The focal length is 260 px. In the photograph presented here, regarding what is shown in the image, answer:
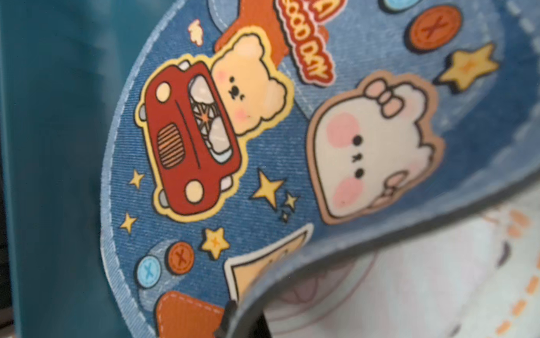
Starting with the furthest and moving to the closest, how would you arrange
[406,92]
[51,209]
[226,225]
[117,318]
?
1. [117,318]
2. [51,209]
3. [226,225]
4. [406,92]

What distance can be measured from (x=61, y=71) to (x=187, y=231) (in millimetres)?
138

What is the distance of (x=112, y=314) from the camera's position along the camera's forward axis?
0.163m

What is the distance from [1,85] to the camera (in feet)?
0.429

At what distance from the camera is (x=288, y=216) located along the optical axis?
0.371 feet

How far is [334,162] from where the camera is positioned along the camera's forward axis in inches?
4.15

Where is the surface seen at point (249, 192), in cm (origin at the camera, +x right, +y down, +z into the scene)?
(-1.0, 1.0, 12.0)

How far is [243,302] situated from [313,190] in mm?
47

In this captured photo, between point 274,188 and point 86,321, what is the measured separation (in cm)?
14.0

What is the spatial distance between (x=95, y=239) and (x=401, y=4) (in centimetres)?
20.0

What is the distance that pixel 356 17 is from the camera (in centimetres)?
10.5

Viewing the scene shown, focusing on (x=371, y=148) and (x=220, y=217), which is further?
(x=220, y=217)

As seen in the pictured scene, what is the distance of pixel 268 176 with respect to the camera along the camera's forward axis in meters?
0.117

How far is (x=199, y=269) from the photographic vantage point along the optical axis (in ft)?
0.404

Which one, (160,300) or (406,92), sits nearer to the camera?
(406,92)

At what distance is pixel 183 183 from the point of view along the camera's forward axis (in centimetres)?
13.1

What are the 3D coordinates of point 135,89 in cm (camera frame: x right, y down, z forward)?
(-8.0, -4.4, 14.6)

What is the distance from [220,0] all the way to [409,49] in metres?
0.092

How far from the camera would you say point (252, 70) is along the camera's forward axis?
121 mm

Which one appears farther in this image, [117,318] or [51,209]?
[117,318]

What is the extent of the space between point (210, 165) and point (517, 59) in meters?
0.115

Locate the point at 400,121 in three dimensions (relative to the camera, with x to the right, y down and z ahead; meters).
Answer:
(0.045, -0.016, 0.096)

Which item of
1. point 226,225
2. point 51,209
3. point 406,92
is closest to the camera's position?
point 406,92
